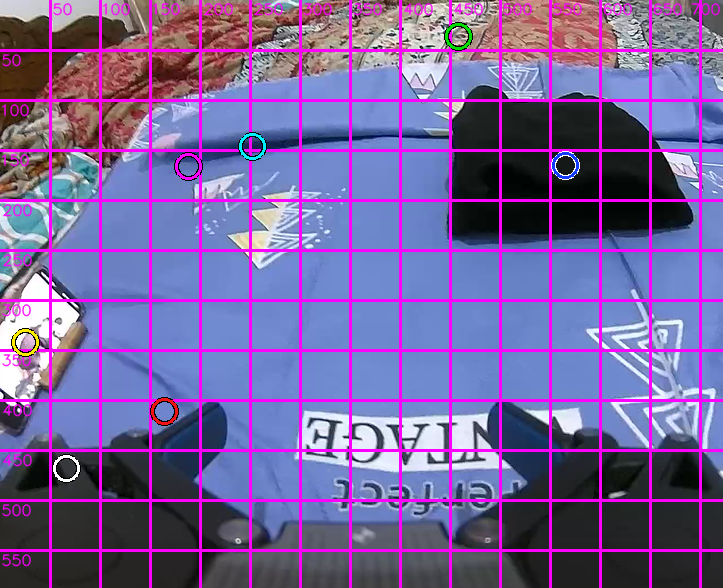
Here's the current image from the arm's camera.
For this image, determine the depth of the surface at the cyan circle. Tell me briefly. About 58.7 cm.
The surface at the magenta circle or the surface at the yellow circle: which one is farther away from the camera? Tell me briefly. I'd go with the surface at the magenta circle.
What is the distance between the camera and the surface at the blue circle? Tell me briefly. About 30.2 cm.
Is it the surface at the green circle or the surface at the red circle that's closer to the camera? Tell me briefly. It looks like the surface at the red circle is nearer.
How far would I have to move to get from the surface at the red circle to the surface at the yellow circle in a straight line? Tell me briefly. 19.7 cm or so.
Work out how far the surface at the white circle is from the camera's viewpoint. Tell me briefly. It's roughly 6.7 cm from the lens.
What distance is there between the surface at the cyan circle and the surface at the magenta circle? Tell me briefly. They're about 12.1 cm apart.
